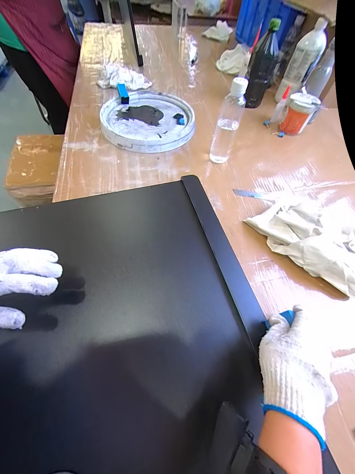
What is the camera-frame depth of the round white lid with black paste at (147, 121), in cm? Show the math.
Opposite edges: (100, 121), (195, 121)
Actual size across the view ≈ 30.7 cm
Apparent size = 195 - 100 = 95 px
Focal length ≈ 190 px
Depth = focal length * actual size / apparent size = 190 * 30.7 / 95 = 61.4 cm
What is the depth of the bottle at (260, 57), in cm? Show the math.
Opposite edges: (274, 17), (251, 108)
Actual size across the view ≈ 31.2 cm
Apparent size = sqrt((274 - 251)^2 + (108 - 17)^2) = 94 px
Depth = focal length * actual size / apparent size = 190 * 31.2 / 94 = 63.1 cm
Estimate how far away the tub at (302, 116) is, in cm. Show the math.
Opposite edges: (307, 93), (291, 135)
Actual size across the view ≈ 14.8 cm
Apparent size = sqrt((307 - 291)^2 + (135 - 93)^2) = 45 px
Depth = focal length * actual size / apparent size = 190 * 14.8 / 45 = 62.5 cm
